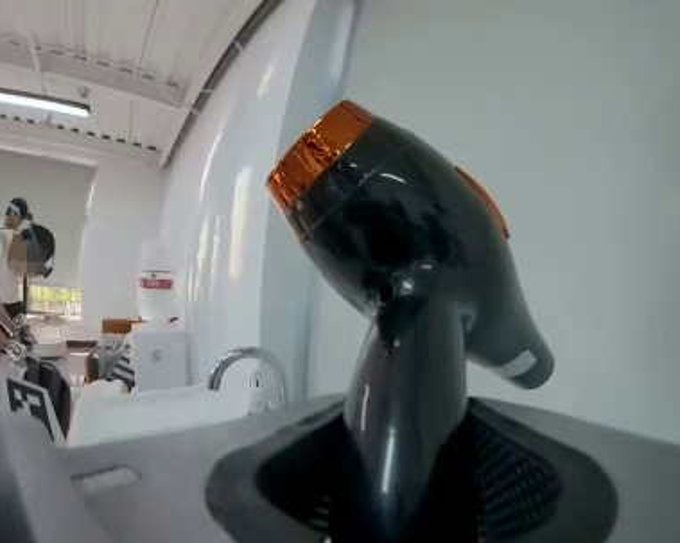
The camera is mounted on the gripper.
### Is the spot at (533,303) less than 0.61 meters from the camera? (Y/N)
Y.

### What's the spatial distance between the spot at (601,162) and the hair dryer at pixel (397,228)? Round it. Answer in a sentence.
The spot at (601,162) and the hair dryer at pixel (397,228) are 0.50 meters apart.

